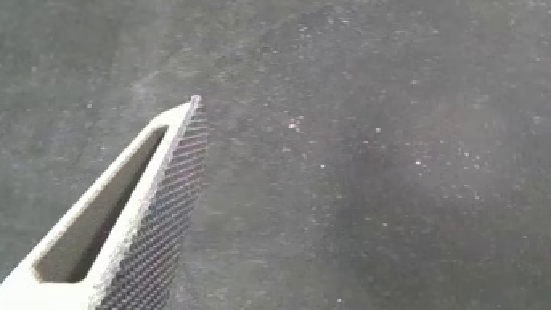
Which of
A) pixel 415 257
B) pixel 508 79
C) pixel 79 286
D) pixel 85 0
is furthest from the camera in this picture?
pixel 85 0

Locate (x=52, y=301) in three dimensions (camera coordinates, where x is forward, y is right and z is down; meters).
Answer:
(0.085, -0.033, 0.022)

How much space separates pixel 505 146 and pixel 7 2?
21.3 centimetres

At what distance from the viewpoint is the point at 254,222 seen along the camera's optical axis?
19.3 centimetres

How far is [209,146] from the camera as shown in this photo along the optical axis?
205 millimetres

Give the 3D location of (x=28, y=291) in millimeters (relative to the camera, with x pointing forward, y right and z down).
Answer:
(87, -37, 21)

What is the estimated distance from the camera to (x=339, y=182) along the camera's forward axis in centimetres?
19.6

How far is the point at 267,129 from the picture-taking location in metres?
0.206

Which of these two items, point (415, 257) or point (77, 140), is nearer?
point (415, 257)

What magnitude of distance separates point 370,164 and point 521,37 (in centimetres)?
9.0

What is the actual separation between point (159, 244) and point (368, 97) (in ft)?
0.410

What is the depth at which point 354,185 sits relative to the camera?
0.195 metres

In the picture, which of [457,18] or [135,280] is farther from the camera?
[457,18]

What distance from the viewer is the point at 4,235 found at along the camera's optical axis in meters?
0.199

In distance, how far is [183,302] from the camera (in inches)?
7.31

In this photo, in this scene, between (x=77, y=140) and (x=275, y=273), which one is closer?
(x=275, y=273)

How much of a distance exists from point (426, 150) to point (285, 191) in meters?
0.057

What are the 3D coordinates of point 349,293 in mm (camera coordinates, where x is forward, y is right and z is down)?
(182, 26, 48)

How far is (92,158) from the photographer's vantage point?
20.6 cm

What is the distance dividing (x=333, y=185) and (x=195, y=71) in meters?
0.073

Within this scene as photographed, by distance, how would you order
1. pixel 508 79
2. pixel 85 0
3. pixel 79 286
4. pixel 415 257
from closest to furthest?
pixel 79 286 → pixel 415 257 → pixel 508 79 → pixel 85 0

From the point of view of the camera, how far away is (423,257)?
0.604 ft

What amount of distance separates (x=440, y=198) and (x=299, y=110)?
65 mm
